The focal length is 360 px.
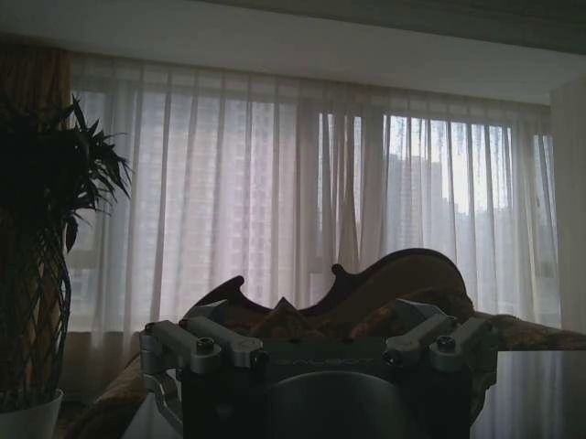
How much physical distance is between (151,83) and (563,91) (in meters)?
2.826

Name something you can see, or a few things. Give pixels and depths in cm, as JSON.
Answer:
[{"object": "tall plant", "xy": [37, 229], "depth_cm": 162.8}]

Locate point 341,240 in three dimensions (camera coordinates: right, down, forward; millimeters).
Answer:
(348, 124, 2661)

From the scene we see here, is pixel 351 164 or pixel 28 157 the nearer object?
pixel 28 157

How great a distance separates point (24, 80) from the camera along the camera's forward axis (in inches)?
87.83

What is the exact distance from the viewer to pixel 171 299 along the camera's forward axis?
2.420 metres

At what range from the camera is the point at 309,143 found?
2.686 m

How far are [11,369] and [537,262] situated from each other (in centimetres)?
362.1

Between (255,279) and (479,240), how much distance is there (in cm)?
179.8

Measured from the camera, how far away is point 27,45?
7.349 feet

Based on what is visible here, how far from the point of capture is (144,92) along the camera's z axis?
98.76 inches

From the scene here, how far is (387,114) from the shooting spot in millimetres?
2841

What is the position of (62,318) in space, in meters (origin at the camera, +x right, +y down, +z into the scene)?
(-1.097, 0.454, 1.690)

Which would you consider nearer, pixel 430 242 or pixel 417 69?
pixel 417 69

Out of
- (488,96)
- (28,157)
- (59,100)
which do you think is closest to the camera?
(28,157)

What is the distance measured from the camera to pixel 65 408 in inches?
88.63

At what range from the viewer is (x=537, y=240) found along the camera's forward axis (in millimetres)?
2947

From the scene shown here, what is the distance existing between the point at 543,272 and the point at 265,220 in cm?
232.9
